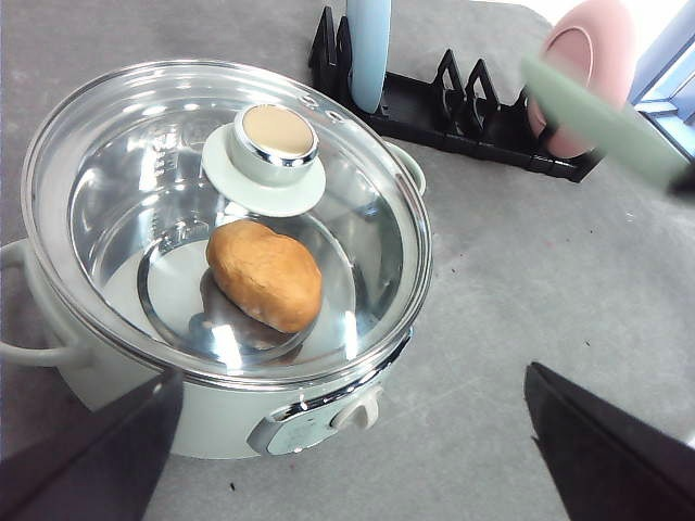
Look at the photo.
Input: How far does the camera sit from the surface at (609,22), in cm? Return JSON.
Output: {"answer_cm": 56.7}
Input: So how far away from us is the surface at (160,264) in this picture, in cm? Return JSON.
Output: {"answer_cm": 37.0}
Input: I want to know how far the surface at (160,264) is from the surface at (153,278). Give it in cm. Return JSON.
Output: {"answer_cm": 1.3}
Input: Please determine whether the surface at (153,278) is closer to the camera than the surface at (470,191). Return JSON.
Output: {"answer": true}
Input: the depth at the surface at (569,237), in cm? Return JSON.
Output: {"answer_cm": 64.4}
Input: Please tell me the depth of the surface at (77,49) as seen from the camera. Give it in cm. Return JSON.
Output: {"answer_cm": 52.9}
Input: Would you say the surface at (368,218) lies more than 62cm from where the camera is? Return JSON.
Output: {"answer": false}
